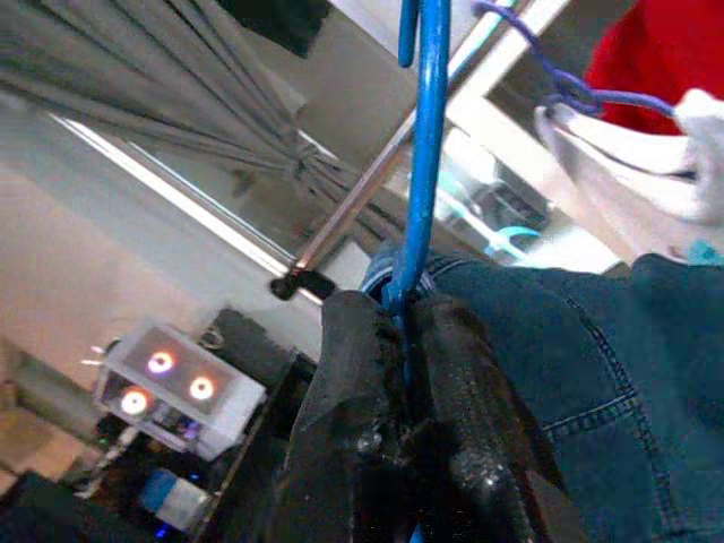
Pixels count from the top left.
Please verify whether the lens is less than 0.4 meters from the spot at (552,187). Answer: no
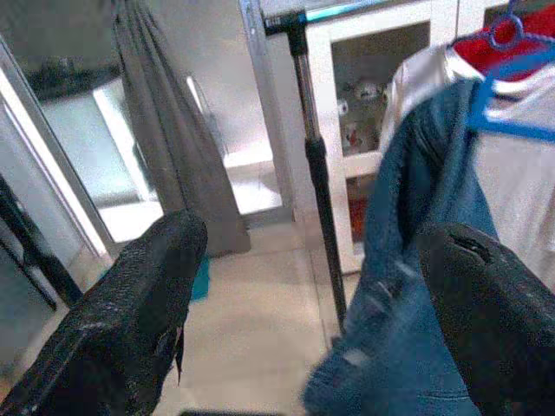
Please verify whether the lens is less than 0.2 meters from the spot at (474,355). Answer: yes
